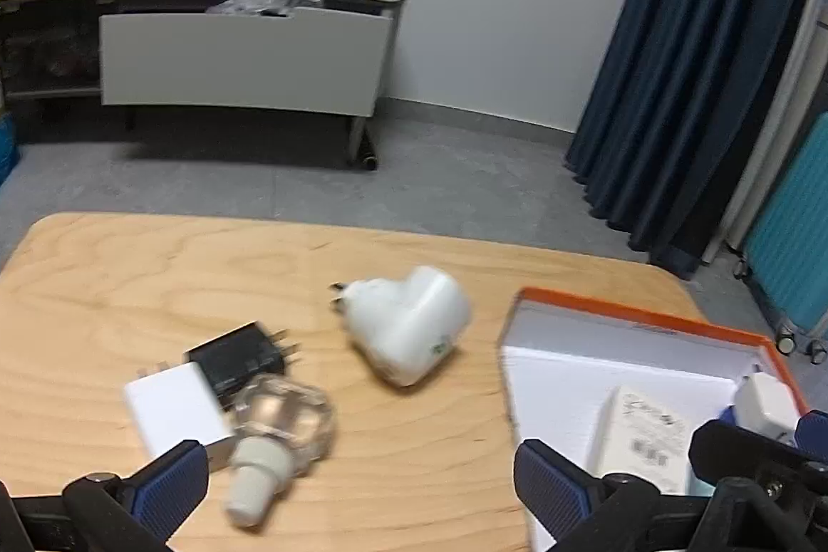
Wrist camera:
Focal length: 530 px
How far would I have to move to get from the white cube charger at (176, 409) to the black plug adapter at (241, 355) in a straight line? 5.2 centimetres
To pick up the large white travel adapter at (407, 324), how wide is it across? 6.6 centimetres
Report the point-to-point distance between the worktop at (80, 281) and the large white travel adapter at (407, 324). 21.9 centimetres
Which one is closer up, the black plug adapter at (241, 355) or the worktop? the black plug adapter
